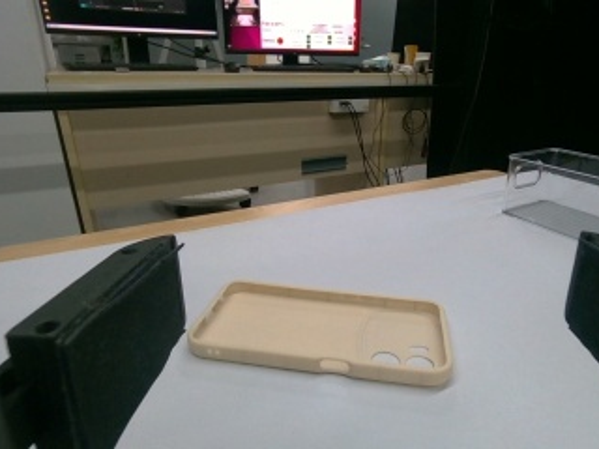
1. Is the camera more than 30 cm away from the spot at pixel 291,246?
Yes
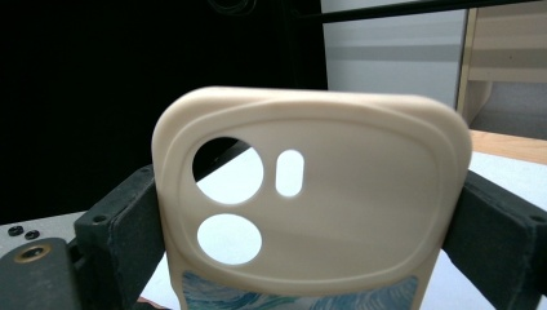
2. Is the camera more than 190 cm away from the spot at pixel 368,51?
No
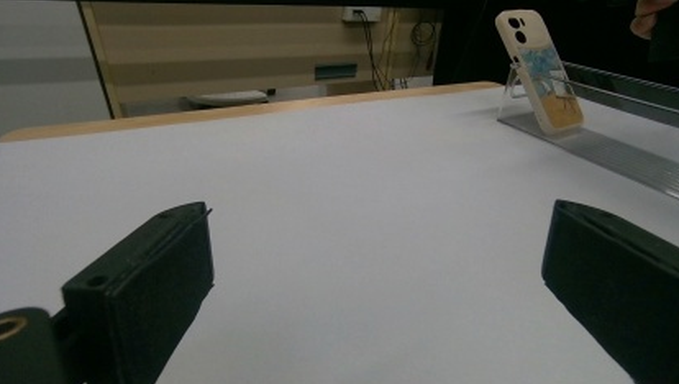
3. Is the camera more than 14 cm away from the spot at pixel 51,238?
Yes
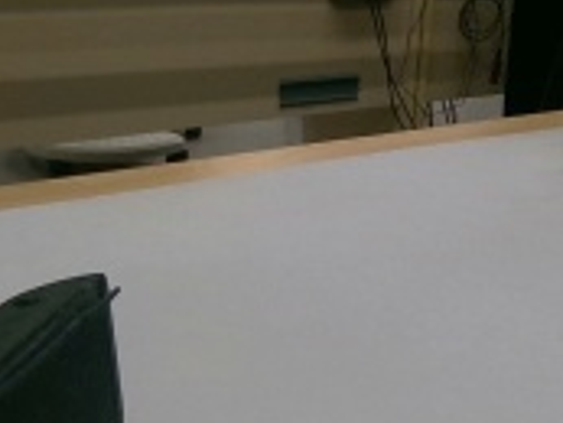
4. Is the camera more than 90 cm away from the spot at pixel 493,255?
No
